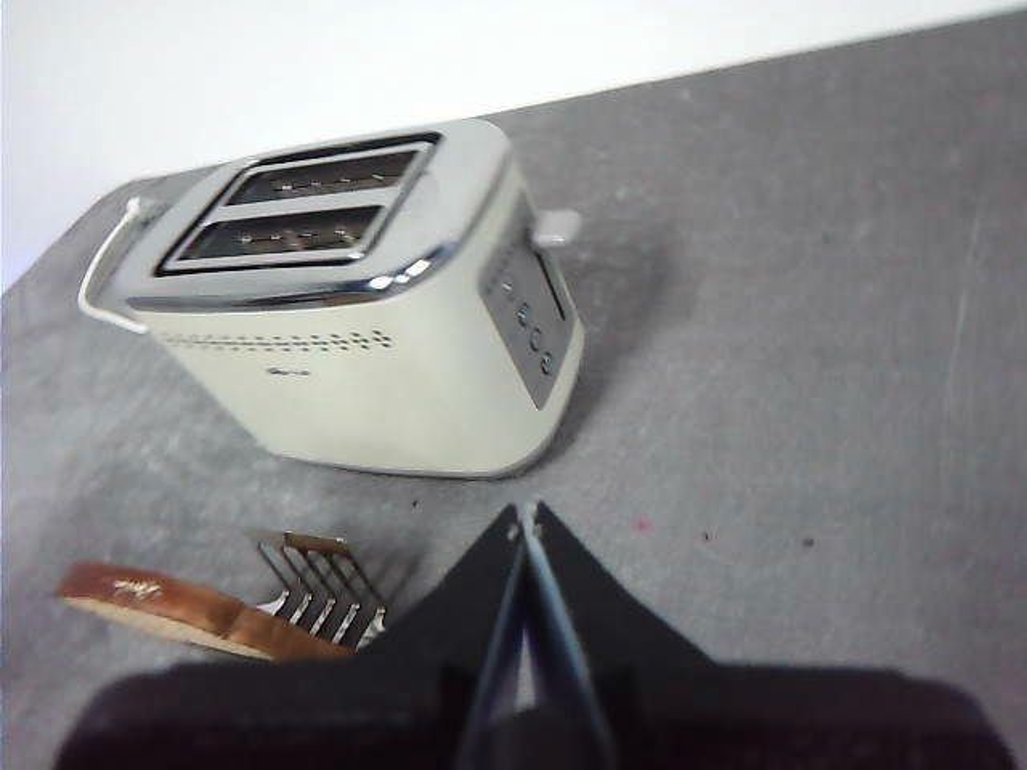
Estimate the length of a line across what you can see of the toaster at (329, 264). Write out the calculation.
True span ≈ 21.3 cm
Edges: (326, 142), (335, 465)
Span in pixels = √((335 - 326)² + (465 - 142)²) = 323 px
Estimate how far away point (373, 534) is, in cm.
48.2
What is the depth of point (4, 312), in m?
0.914
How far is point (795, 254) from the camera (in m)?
0.525
